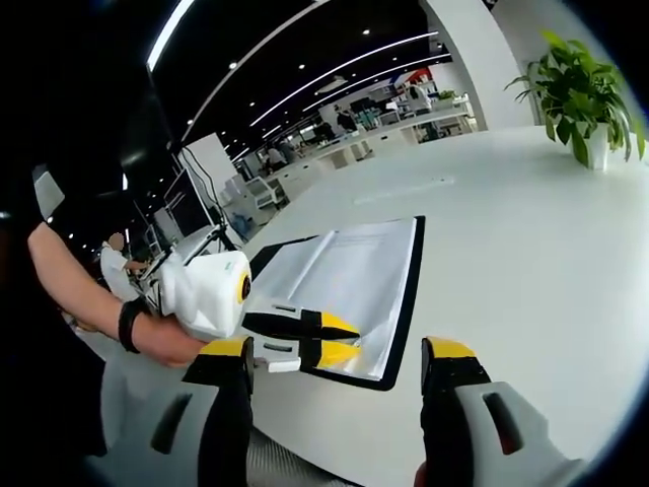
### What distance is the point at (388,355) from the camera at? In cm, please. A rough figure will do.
approximately 20 centimetres

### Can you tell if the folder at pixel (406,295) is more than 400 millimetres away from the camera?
no

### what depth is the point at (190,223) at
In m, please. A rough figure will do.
approximately 0.71 metres

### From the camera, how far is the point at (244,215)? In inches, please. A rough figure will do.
approximately 154 inches

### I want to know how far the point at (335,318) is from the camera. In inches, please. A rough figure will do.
approximately 9 inches

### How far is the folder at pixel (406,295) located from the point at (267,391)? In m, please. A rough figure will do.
approximately 0.21 metres

